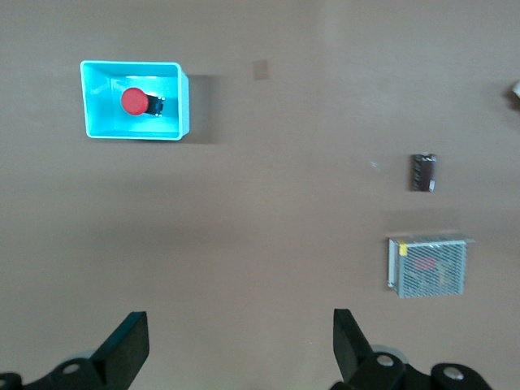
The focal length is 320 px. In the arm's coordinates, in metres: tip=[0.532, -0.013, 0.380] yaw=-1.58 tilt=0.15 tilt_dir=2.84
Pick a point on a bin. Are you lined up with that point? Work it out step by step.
Bin: at (184, 106)
Where the gripper would land: (266, 181)
Offset right in the picture ≈ -0.123 m
Offset up in the picture ≈ 0.126 m
Picture right, in the arm's axes = (cos(yaw), sin(yaw)) = (cos(-1.58), sin(-1.58)) = (-0.009, -1.000)
Picture up, in the arm's axes = (-sin(yaw), cos(yaw)) = (1.000, -0.009)
Move = offset right · picture right + offset up · picture up = -0.123 · (-0.009, -1.000) + 0.126 · (1.000, -0.009) = (0.127, 0.122) m
Target = tip + move = (0.532, -0.013) + (0.127, 0.122) = (0.659, 0.109) m
Distance to move = √(0.127² + 0.122²) = 0.176 m
Lined up (within 0.02 m)? 0.176 ≥ 0.02, so no
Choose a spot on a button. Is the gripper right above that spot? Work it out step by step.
Button: at (134, 101)
Where the gripper would land: (266, 181)
Offset right in the picture ≈ -0.184 m
Offset up in the picture ≈ 0.133 m
Picture right, in the arm's axes = (cos(yaw), sin(yaw)) = (cos(-1.58), sin(-1.58)) = (-0.009, -1.000)
Picture up, in the arm's axes = (-sin(yaw), cos(yaw)) = (1.000, -0.009)
Move = offset right · picture right + offset up · picture up = -0.184 · (-0.009, -1.000) + 0.133 · (1.000, -0.009) = (0.135, 0.183) m
Target = tip + move = (0.532, -0.013) + (0.135, 0.183) = (0.667, 0.170) m
Distance to move = √(0.135² + 0.183²) = 0.227 m
Lined up (within 0.02 m)? 0.227 ≥ 0.02, so no
